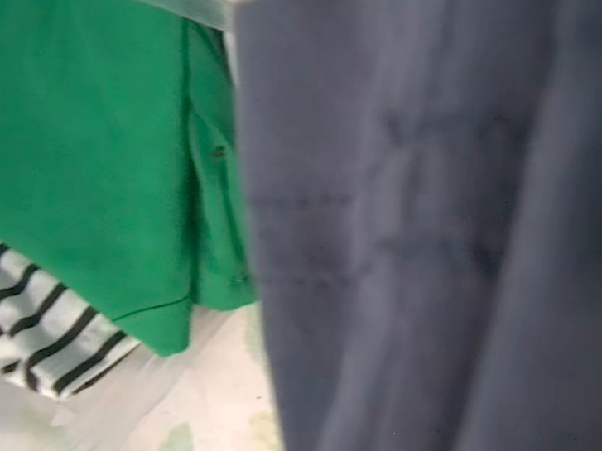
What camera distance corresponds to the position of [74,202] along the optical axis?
281mm

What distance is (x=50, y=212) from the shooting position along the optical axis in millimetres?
286

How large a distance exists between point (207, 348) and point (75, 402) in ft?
0.27

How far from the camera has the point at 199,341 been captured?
306mm

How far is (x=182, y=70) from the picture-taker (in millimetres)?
249

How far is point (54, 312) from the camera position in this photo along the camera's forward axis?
30.1 centimetres

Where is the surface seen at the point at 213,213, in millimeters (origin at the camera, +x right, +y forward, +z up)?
(-33, 258, 4)

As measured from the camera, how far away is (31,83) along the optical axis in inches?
11.25

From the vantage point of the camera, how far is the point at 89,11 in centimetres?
26.1

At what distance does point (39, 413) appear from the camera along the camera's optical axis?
1.138 feet

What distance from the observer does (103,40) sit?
0.26 m

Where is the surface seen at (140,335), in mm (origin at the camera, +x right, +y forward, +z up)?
(-66, 282, -47)

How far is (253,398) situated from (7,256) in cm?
12.6

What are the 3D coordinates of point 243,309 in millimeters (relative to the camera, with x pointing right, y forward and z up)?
(-24, 296, -39)
